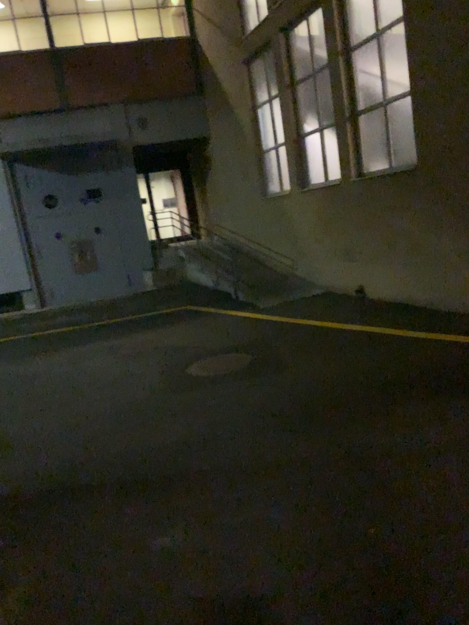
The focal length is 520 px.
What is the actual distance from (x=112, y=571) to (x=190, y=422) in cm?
178

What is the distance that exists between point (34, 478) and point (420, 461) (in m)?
2.51

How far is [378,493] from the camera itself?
271 cm

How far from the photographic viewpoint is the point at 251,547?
2.44 m

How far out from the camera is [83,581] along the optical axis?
2396 millimetres

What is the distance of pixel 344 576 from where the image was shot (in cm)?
214

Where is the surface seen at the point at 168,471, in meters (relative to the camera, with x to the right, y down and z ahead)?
(-0.42, 1.08, 3.37)

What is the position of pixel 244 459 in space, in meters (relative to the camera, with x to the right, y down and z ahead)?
(0.07, 0.99, 3.36)

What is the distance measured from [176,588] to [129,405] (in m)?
2.72

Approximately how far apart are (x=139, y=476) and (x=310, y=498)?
119cm

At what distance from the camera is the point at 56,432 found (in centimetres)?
441

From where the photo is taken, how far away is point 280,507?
2719 mm

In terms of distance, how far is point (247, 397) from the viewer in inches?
177

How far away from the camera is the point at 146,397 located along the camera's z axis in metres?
4.97

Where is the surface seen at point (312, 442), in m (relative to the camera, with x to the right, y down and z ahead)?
(0.52, 0.90, 3.44)

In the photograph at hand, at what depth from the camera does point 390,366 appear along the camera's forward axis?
4656mm
